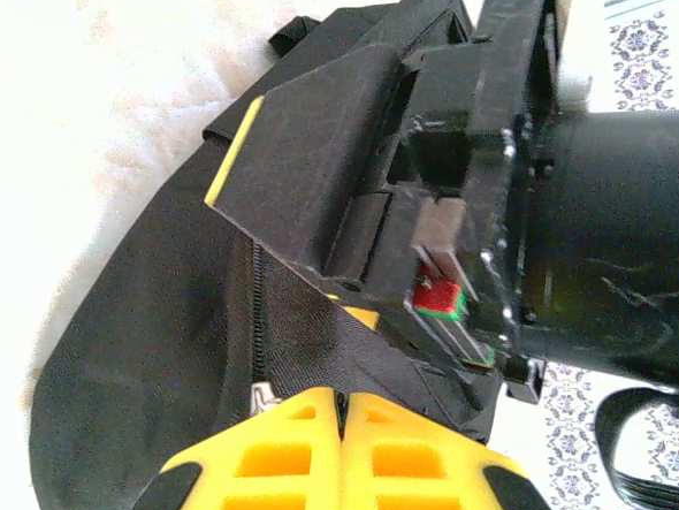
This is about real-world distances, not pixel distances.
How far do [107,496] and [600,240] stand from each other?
0.620 feet

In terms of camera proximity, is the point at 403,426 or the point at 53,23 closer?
the point at 403,426

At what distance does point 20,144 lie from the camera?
19.3 centimetres

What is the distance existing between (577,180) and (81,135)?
0.713 ft

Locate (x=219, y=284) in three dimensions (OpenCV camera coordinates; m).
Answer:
(-0.049, 0.012, 0.184)

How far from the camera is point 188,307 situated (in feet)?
0.600

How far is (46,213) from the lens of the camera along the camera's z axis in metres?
0.200

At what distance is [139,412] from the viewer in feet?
0.570

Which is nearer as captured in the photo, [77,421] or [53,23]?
[77,421]

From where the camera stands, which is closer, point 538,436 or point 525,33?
point 525,33

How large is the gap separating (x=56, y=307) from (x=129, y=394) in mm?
59

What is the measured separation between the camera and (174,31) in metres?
0.259

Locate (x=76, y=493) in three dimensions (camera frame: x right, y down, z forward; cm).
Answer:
(-10.1, 9.2, 17.3)

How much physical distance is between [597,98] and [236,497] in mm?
801

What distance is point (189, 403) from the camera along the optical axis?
0.172 metres

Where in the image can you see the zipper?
(256, 318)

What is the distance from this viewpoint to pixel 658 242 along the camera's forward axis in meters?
0.072

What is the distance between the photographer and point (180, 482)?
0.195 ft
